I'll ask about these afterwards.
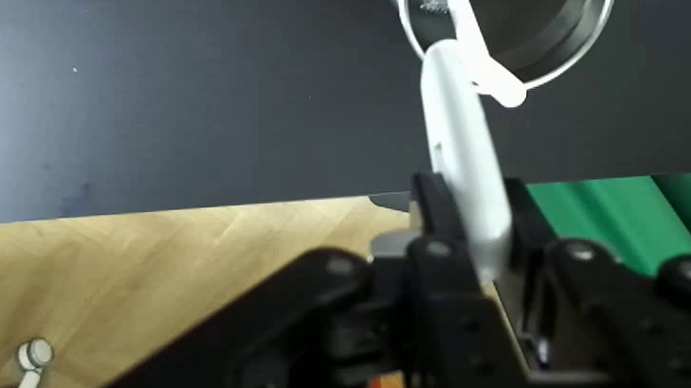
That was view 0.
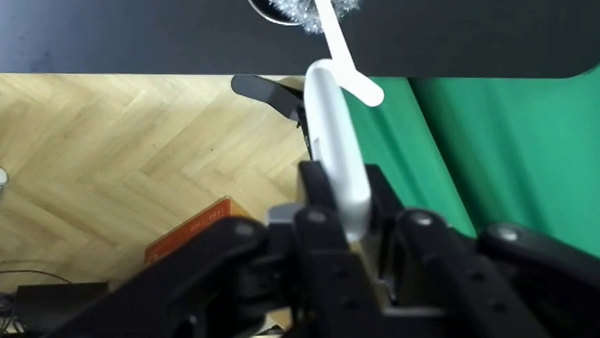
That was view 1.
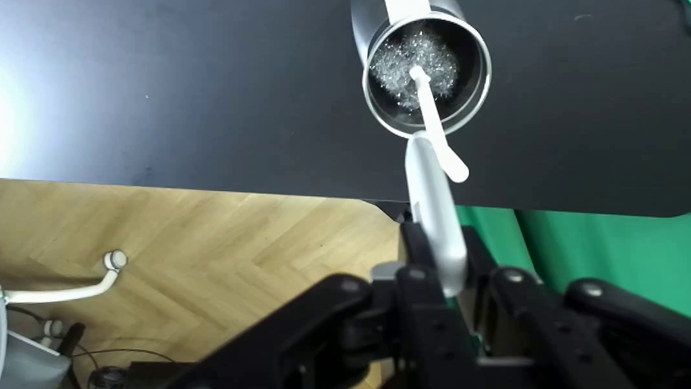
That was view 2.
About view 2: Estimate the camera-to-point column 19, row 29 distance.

about 52.1 centimetres

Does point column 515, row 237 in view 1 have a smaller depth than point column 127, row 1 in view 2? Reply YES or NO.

YES

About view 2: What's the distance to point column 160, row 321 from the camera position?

about 187.8 centimetres

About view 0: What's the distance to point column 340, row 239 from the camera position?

about 151.7 centimetres

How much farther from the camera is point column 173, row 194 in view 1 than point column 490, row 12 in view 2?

128.8 centimetres

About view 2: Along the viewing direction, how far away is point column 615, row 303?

about 11.3 centimetres

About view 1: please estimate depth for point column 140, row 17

about 61.0 centimetres

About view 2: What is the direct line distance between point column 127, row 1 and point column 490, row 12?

about 38.2 centimetres

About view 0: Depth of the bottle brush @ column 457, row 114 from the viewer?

about 16.5 centimetres

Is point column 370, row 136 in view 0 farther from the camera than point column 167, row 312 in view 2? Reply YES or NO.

NO

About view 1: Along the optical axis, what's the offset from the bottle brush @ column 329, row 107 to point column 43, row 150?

about 142.0 centimetres

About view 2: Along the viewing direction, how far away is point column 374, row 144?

about 59.8 centimetres

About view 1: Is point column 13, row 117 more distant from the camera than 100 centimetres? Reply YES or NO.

YES

